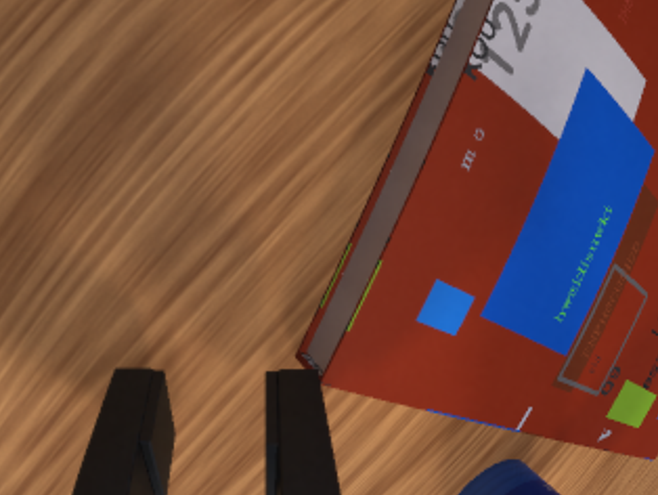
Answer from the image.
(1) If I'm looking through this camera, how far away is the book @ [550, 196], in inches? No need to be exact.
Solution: 5 inches.
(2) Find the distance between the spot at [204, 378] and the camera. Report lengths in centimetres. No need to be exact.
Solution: 12 centimetres.
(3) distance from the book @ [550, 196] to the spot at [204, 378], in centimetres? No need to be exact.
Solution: 10 centimetres.
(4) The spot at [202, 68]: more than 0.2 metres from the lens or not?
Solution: No.
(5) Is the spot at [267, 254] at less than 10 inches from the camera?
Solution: Yes.
